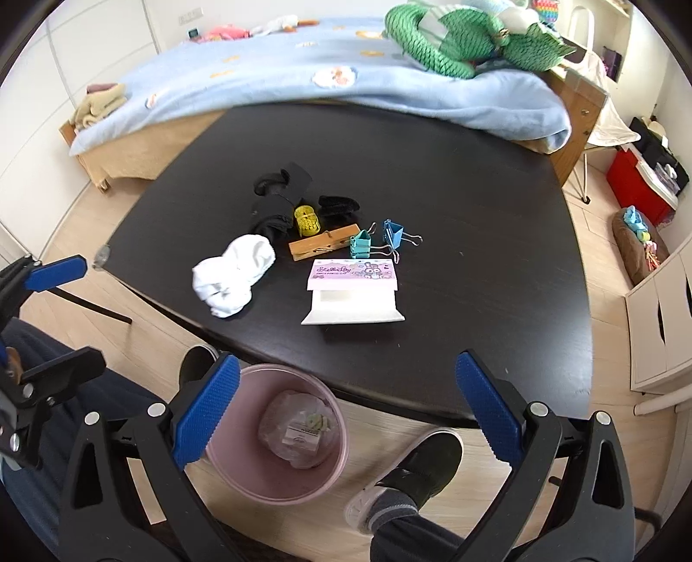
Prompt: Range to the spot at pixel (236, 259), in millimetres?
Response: 193 mm

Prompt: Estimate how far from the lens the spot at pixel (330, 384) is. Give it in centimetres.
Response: 18.2 cm

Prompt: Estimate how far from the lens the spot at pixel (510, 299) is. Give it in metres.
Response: 0.195 m

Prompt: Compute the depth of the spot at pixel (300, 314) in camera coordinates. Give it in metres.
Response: 0.200 m

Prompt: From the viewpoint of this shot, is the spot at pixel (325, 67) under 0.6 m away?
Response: yes

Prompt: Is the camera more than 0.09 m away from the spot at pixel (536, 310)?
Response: yes

